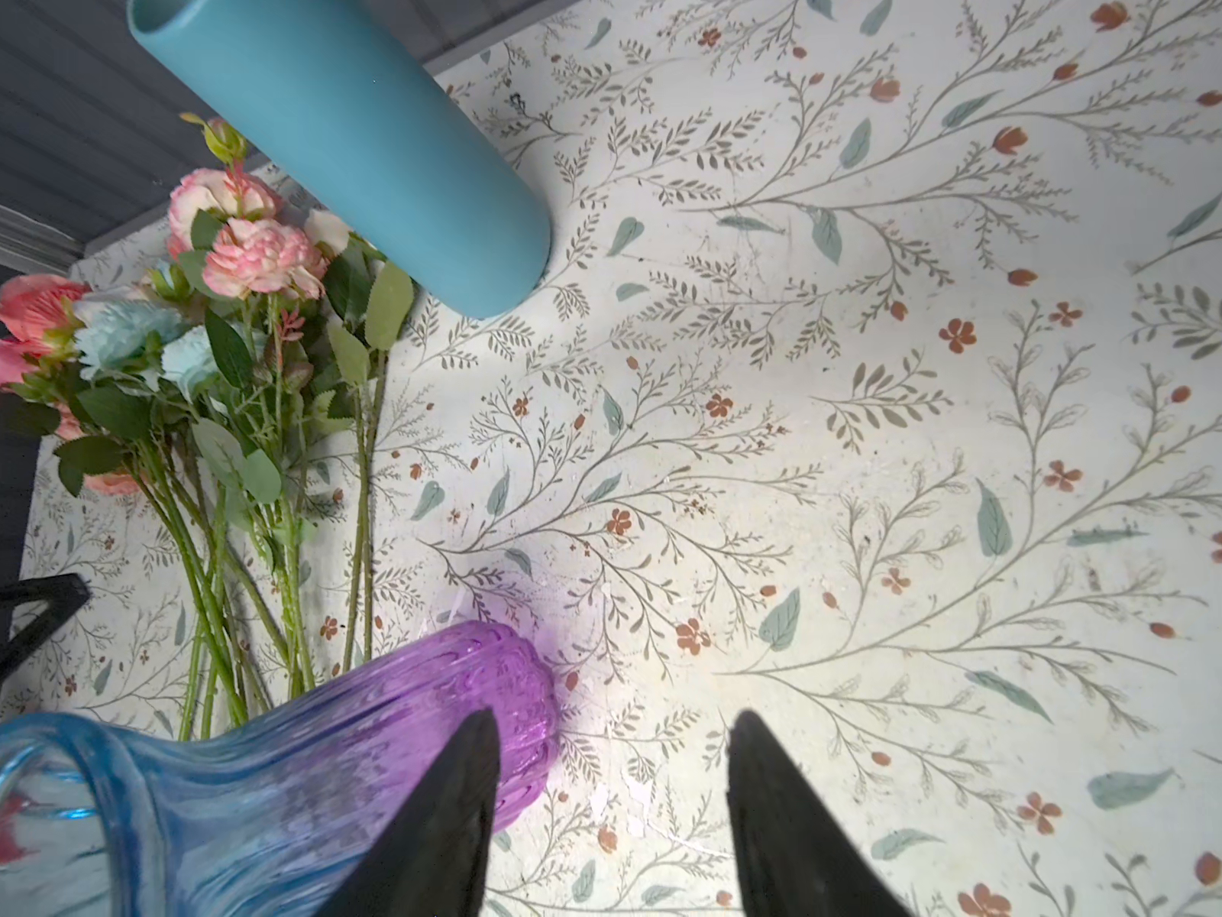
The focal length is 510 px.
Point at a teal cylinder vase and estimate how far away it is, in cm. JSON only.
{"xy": [296, 68], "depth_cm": 21.0}
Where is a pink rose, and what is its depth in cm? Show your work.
Pixel: (266, 256)
Opposite edges: (264, 292), (266, 219)
Apparent span = √((266 − 264)² + (292 − 219)²) = 73 px
Physical span ≈ 4.9 cm
Distance from the camera = focal length × physical span ÷ apparent span = 510 × 4.9 ÷ 73 = 34.2 cm
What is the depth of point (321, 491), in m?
0.421
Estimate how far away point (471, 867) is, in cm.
7.9
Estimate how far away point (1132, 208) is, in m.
0.251
